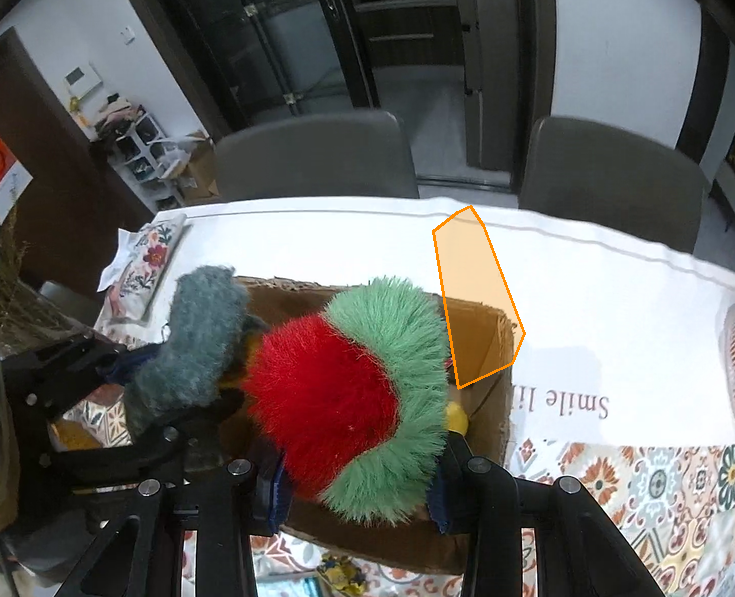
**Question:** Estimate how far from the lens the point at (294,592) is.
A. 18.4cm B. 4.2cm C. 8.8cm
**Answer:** A

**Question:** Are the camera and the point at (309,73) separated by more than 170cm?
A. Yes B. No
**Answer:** B

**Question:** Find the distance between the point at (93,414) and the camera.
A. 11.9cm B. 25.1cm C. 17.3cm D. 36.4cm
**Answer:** D

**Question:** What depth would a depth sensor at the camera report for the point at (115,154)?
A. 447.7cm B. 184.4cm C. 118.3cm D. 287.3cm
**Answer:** C

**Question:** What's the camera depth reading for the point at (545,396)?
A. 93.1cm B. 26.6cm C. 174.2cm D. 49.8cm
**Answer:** B

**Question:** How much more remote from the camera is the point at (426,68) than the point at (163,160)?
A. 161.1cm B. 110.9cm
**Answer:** B

